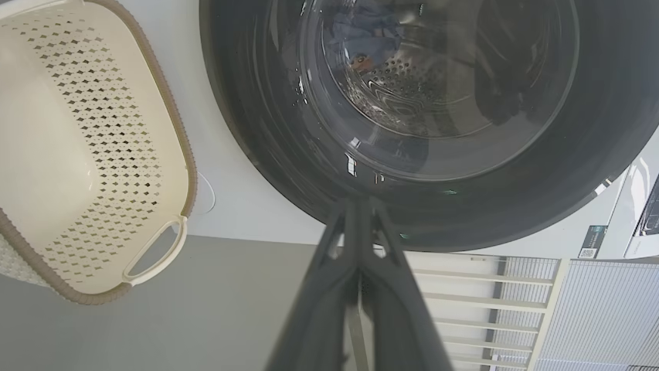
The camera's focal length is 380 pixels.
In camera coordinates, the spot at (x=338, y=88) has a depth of 17.4 inches.
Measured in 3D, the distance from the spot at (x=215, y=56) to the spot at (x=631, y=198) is 20.0 inches.
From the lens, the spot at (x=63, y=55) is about 17.3 inches away.
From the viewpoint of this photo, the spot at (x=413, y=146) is 17.7 inches away.
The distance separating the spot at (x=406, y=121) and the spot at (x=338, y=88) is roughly 3.6 inches.
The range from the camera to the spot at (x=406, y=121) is 17.5 inches.
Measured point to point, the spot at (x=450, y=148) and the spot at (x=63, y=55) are 18.1 inches apart.
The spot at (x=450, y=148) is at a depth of 17.1 inches.
